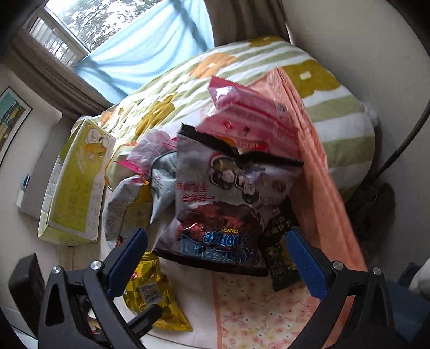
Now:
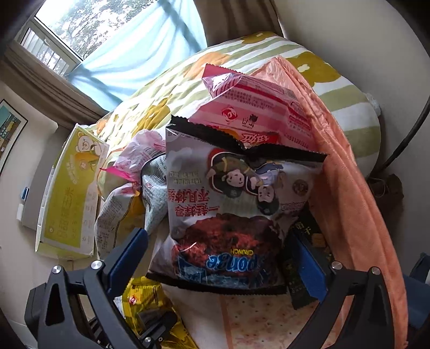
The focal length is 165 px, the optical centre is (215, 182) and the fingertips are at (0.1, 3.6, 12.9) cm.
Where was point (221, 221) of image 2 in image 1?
[216, 206]
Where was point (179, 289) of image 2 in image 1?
[177, 265]
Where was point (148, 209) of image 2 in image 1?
[156, 197]
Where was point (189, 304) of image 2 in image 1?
[184, 282]
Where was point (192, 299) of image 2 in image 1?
[187, 277]
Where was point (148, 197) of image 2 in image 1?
[157, 187]
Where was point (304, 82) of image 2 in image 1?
[296, 96]
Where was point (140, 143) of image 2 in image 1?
[151, 141]
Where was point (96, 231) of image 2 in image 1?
[105, 214]
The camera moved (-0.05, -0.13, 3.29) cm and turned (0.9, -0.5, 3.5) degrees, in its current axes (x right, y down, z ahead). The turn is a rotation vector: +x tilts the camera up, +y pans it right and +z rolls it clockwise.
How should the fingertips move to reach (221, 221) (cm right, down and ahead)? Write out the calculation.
In image 1: (216, 206)
Lens distortion: small
Without the rotation = (216, 206) rotated by (-0.9, 0.5, -3.5) degrees = (219, 209)
Shift in y = 209 − 221 = -12 px
Pixels from centre = 209 − 182 = 27 px
Depth = (focal length × move down − pixels from centre × move ahead) / shift = (165 × (-0.13) − 27 × 3.29) / (-12) = (-21.45 − 88.83) / (-12) = -110.28 / (-12) = 9.2 cm
Right of the camera = (x − centre x) × depth / focal length = (221 − 215) × 9.2 / 165 = 0.3 cm
Down from the camera = (y − centre y) × depth / focal length = (221 − 182) × 9.2 / 165 = 2.2 cm
Offset = (right, down, depth) − fingertips = (0.3, 2.2, 9.2) − (0.1, 3.6, 12.9) = (0.2, -1.4, -3.7) cm
If I closed now, would that point be between the fingertips? no
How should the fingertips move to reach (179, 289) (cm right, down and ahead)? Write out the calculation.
In image 1: (177, 265)
Lens distortion: too large to triangulate
Depth by eye ≈ 15.0 cm
Right of the camera ≈ -3.9 cm
Down from the camera ≈ 11.8 cm
Offset = (right, down, depth) − fingertips = (-3.9, 11.8, 15.0) − (0.1, 3.6, 12.9) = (-4.0, 8.2, 2.1) cm
If I closed now, would that point be between the fingertips? no
